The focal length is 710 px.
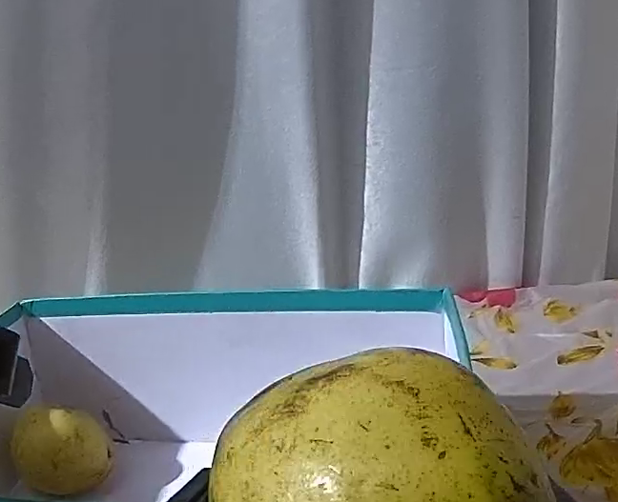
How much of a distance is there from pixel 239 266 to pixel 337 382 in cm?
53.5

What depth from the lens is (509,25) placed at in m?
0.563

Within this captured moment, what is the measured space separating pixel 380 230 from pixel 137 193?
214 millimetres

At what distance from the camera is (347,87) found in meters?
0.594

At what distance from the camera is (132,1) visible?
54.2 cm

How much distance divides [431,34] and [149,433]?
15.08 inches

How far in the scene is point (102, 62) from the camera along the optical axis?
549 millimetres

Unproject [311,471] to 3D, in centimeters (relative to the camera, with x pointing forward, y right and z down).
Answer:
(9.5, 0.0, 3.1)

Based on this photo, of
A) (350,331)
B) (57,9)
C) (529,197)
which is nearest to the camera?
(350,331)

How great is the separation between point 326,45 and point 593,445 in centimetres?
37.3

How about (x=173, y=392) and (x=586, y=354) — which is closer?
(x=173, y=392)

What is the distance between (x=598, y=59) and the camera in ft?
1.922

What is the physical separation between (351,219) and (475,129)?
136 mm

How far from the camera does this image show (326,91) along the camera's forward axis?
1.933 ft

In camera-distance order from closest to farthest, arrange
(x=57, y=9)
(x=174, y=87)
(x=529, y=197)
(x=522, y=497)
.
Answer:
(x=522, y=497) → (x=57, y=9) → (x=174, y=87) → (x=529, y=197)

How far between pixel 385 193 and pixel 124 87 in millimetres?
241

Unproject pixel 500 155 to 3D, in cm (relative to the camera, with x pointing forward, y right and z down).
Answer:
(60.5, 16.6, -8.5)

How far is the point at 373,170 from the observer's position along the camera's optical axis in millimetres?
612

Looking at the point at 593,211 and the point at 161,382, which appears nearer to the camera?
the point at 161,382

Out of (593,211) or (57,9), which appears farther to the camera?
(593,211)

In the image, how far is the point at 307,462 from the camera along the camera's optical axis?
0.097m

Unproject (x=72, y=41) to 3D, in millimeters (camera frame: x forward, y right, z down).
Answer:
(536, -192, -171)

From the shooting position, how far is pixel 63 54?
537 mm
